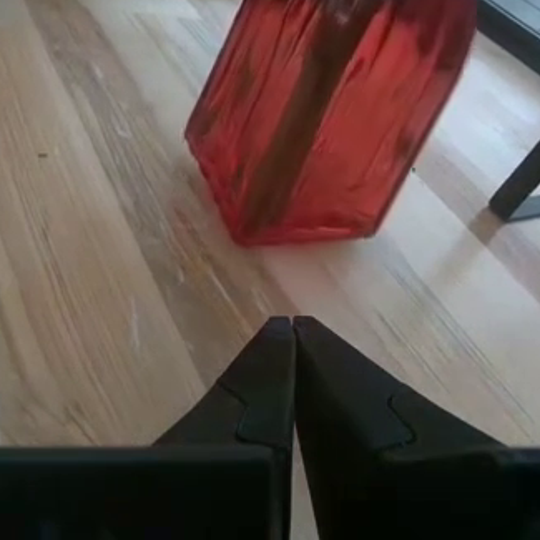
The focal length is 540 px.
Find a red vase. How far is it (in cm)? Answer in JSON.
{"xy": [339, 63], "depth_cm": 12.9}
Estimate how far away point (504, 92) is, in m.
0.342
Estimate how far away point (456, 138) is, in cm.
26.6
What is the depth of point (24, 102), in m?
0.175
